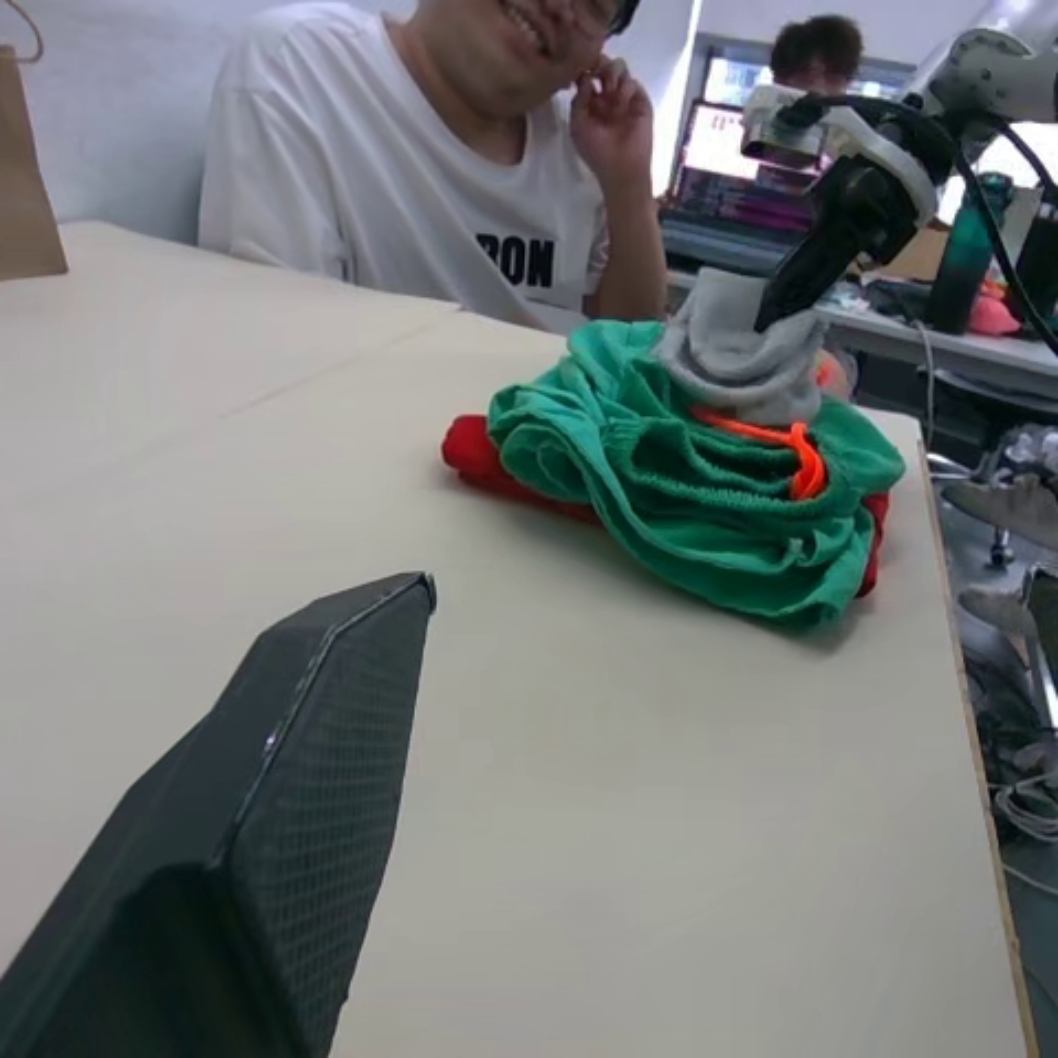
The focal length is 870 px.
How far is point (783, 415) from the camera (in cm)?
45.5
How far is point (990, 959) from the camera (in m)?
0.230
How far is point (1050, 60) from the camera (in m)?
0.397
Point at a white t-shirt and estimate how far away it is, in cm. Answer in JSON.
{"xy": [437, 164], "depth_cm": 85.7}
